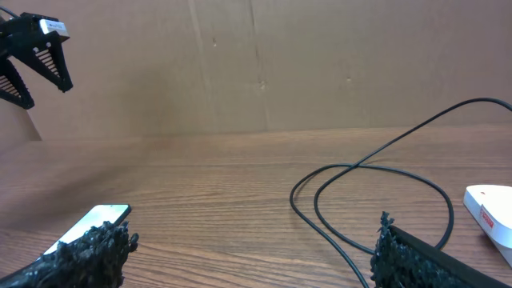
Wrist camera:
Input: How far does the phone at (x=113, y=213) sit to either side of the jaws? Use meters.
Output: left: 0.234 metres
Input: How far forward along the tool axis does the phone at (x=113, y=213) sit relative to the gripper's fingertips? Use meters.
Output: 0.266 metres
